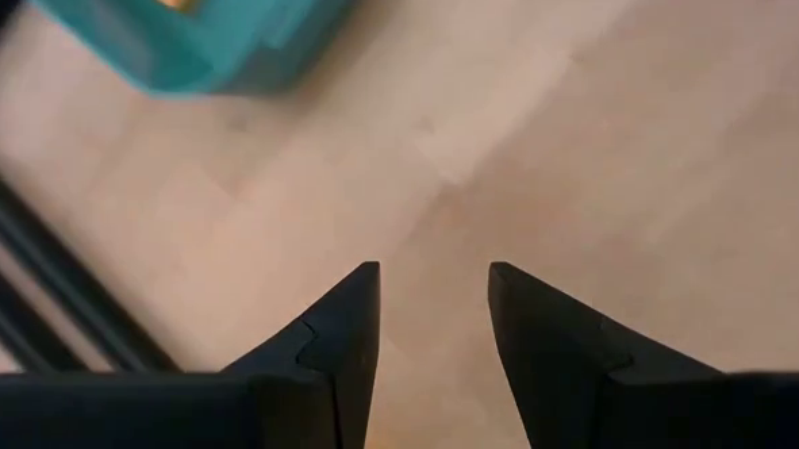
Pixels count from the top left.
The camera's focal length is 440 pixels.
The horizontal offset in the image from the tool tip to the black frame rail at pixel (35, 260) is 25 cm to the left.
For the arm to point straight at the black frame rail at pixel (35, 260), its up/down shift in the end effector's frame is 7 cm down.
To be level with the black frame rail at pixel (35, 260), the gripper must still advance 16 cm.
